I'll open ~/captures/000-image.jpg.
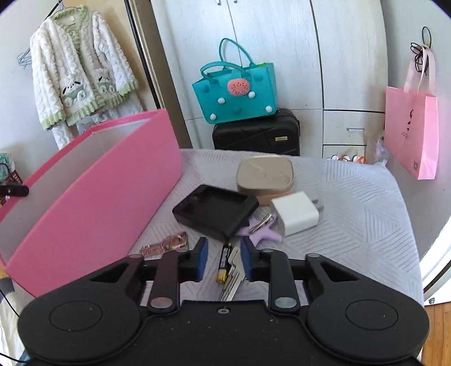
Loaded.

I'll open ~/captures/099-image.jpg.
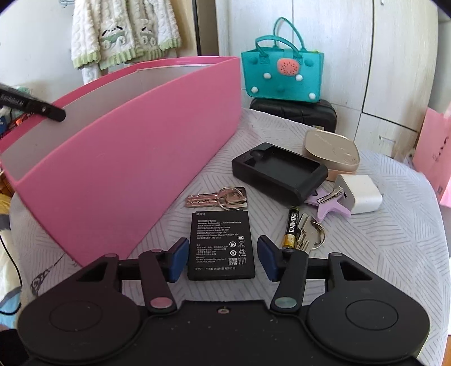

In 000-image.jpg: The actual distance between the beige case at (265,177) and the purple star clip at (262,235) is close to 7.8 cm.
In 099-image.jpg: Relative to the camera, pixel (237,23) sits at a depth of 71.5 cm.
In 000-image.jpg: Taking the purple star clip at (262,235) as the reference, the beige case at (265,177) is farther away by 4.7 cm.
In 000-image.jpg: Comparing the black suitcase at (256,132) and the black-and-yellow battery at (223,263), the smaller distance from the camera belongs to the black-and-yellow battery.
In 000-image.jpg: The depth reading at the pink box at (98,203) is 18.8 cm.
